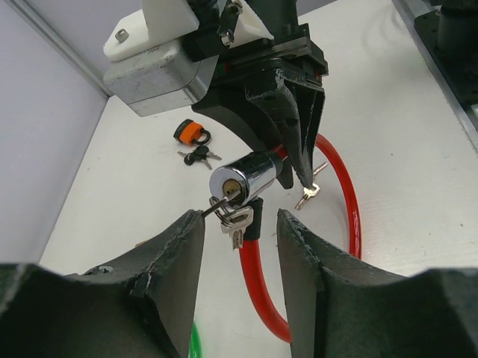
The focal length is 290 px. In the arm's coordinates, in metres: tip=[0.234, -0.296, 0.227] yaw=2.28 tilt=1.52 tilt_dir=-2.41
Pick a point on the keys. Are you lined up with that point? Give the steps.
Keys: pixel (234, 218)
Where the gripper would land if it went straight down: (247, 225)
Offset right in the picture ≈ -0.006 m
Offset up in the picture ≈ 0.004 m
Picture right, in the arm's axes = (cos(yaw), sin(yaw)) = (cos(2.28), sin(2.28)) = (-0.651, 0.759)
Picture up, in the arm's axes = (-sin(yaw), cos(yaw)) = (-0.759, -0.651)
Move = offset right × picture right + offset up × picture up = -0.006 × (-0.651, 0.759) + 0.004 × (-0.759, -0.651) = (0.001, -0.007) m
New position = tip + move = (0.234, -0.296) + (0.001, -0.007) = (0.235, -0.303) m
Distance to move = √(0.001² + (-0.007)²) = 0.007 m
Lined up (within 0.02 m)? 0.007 < 0.02, so yes
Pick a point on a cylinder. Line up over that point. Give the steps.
Cylinder: pixel (243, 179)
Where the gripper would land if it went straight down: (247, 225)
Offset right in the picture ≈ 0.005 m
Offset up in the picture ≈ 0.018 m
Picture right, in the arm's axes = (cos(yaw), sin(yaw)) = (cos(2.28), sin(2.28)) = (-0.651, 0.759)
Picture up, in the arm's axes = (-sin(yaw), cos(yaw)) = (-0.759, -0.651)
Move = offset right × picture right + offset up × picture up = 0.005 × (-0.651, 0.759) + 0.018 × (-0.759, -0.651) = (-0.017, -0.008) m
New position = tip + move = (0.234, -0.296) + (-0.017, -0.008) = (0.217, -0.304) m
Distance to move = √((-0.017)² + (-0.008)²) = 0.019 m
Lined up already (within 0.02 m)? 0.019 < 0.02, so yes
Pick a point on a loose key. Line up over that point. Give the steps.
Loose key: pixel (308, 195)
Where the gripper would land if it went straight down: (247, 225)
Offset right in the picture ≈ -0.002 m
Offset up in the picture ≈ 0.136 m
Picture right, in the arm's axes = (cos(yaw), sin(yaw)) = (cos(2.28), sin(2.28)) = (-0.651, 0.759)
Picture up, in the arm's axes = (-sin(yaw), cos(yaw)) = (-0.759, -0.651)
Move = offset right × picture right + offset up × picture up = -0.002 × (-0.651, 0.759) + 0.136 × (-0.759, -0.651) = (-0.102, -0.090) m
New position = tip + move = (0.234, -0.296) + (-0.102, -0.090) = (0.132, -0.386) m
Distance to move = √((-0.102)² + (-0.090)²) = 0.136 m
Lined up already (within 0.02 m)? 0.136 ≥ 0.02, so no
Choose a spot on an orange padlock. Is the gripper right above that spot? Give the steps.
Orange padlock: pixel (193, 133)
Where the gripper would land if it went straight down: (247, 225)
Offset right in the picture ≈ -0.180 m
Offset up in the picture ≈ 0.306 m
Picture right, in the arm's axes = (cos(yaw), sin(yaw)) = (cos(2.28), sin(2.28)) = (-0.651, 0.759)
Picture up, in the arm's axes = (-sin(yaw), cos(yaw)) = (-0.759, -0.651)
Move = offset right × picture right + offset up × picture up = -0.180 × (-0.651, 0.759) + 0.306 × (-0.759, -0.651) = (-0.115, -0.336) m
New position = tip + move = (0.234, -0.296) + (-0.115, -0.336) = (0.119, -0.632) m
Distance to move = √((-0.115)² + (-0.336)²) = 0.355 m
Lined up (within 0.02 m)? 0.355 ≥ 0.02, so no
